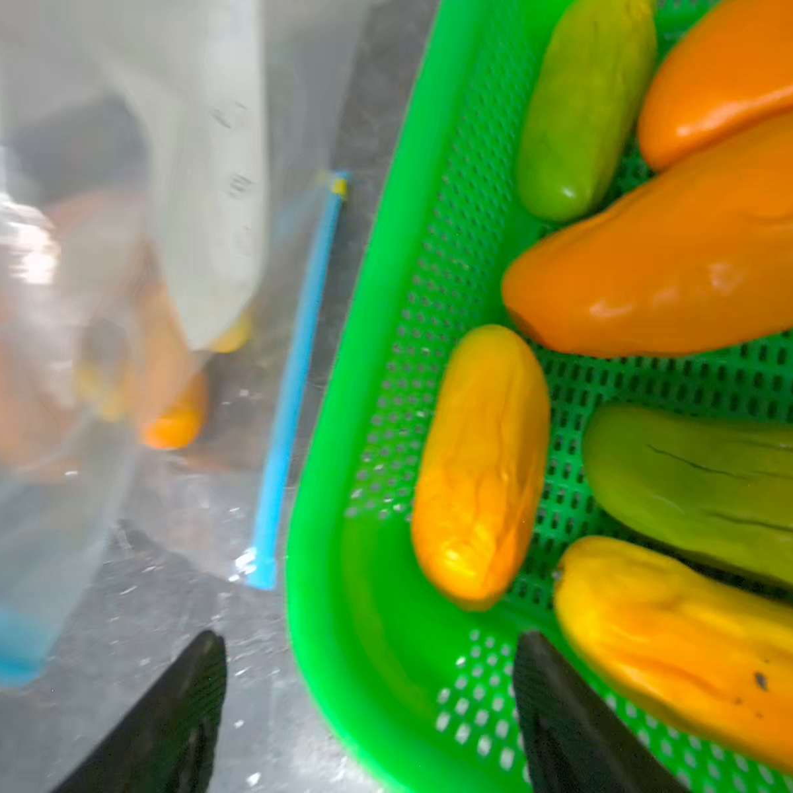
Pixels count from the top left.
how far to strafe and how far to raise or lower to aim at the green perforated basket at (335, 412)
left by 0.018 metres; up by 0.005 metres
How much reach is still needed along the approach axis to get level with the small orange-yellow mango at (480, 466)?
0.094 metres
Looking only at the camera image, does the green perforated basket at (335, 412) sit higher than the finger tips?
yes
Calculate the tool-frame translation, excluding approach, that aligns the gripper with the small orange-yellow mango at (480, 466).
right by 0.043 metres; down by 0.021 metres
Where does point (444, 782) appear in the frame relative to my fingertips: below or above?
below
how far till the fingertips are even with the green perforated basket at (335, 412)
0.092 metres
